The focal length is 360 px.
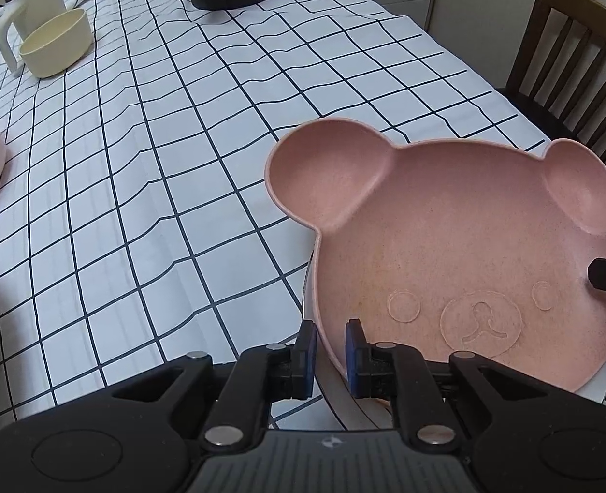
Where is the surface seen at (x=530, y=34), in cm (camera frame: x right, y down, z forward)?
(54.2, -51.8, 63.6)

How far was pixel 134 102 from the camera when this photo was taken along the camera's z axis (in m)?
0.31

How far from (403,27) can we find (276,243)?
307 mm

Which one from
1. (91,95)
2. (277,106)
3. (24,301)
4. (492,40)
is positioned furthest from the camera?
(492,40)

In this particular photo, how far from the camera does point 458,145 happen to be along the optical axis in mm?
190

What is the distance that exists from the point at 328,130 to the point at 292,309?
0.11 metres

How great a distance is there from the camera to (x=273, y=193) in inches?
7.20

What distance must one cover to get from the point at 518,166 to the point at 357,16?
11.73 inches

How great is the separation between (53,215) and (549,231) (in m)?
0.37

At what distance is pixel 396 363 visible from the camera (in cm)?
9.1

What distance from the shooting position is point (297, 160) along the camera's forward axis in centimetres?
19.7

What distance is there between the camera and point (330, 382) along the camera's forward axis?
0.15m

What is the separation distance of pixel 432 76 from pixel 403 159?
18.5cm

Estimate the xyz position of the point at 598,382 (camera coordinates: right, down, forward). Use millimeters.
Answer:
(163, 78, 142)

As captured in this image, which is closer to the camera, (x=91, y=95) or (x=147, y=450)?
(x=147, y=450)

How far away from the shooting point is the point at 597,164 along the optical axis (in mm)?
183

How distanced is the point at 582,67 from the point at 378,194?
84.5cm

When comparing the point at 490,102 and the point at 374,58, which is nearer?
the point at 490,102

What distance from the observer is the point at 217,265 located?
22.8 centimetres

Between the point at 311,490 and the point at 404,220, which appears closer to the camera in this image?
the point at 311,490

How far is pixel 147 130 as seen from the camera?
291 millimetres

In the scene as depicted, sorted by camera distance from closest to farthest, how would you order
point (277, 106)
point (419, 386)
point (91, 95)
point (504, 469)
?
point (504, 469) < point (419, 386) < point (277, 106) < point (91, 95)

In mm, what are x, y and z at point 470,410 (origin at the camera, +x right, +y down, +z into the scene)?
(38, 38, 70)
